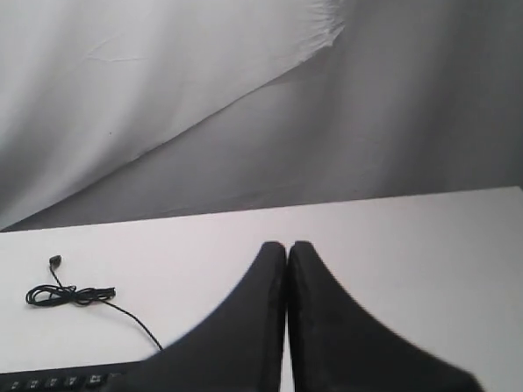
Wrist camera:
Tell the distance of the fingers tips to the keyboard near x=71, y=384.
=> roughly 388 millimetres
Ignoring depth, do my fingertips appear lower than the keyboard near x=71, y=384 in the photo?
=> no
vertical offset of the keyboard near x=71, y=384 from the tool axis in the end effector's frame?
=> down: 256 millimetres
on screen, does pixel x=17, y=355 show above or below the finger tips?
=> below
